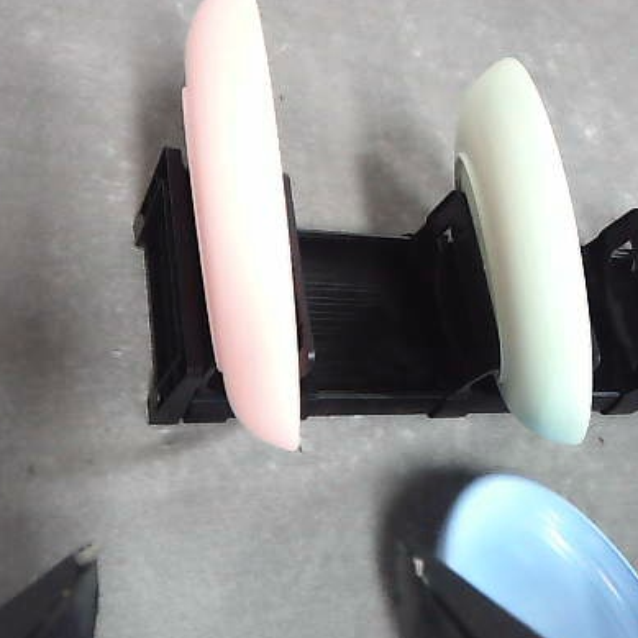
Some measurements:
From the camera, how far is the pale green plate? Use mm. Digits only. -> 312
How long is the pale green plate, as best you can tell? Use mm. Digits only. -> 175
